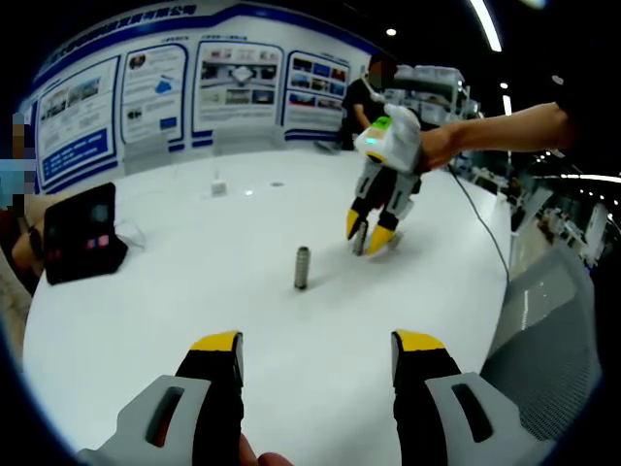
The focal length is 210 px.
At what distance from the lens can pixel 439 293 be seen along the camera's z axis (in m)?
0.252

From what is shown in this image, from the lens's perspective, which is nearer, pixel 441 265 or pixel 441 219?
pixel 441 265

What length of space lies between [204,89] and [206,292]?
2107 mm

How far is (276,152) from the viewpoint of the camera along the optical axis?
1048 mm

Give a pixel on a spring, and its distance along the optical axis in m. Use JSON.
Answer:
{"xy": [303, 261], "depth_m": 0.221}

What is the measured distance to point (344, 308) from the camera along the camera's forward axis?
226 millimetres

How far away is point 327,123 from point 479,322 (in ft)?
9.019

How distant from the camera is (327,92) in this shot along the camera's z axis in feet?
7.084

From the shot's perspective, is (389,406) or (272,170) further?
(272,170)

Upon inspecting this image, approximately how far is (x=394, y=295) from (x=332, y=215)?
0.756ft

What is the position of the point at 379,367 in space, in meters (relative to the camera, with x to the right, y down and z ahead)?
(0.064, 0.124, 0.163)

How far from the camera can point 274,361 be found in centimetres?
16.2

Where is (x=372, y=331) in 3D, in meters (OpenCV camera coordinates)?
(0.063, 0.101, 0.200)

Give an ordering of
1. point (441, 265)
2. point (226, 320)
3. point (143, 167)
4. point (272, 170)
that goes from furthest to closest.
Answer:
point (143, 167), point (272, 170), point (441, 265), point (226, 320)

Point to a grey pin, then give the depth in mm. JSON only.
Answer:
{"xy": [359, 239], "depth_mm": 303}

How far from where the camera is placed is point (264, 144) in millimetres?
1060

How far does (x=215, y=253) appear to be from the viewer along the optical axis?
0.929 feet

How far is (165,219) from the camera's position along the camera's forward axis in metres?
0.350

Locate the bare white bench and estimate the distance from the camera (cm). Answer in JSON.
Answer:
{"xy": [194, 321], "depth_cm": 18.2}

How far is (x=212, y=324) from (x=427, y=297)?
0.270 metres
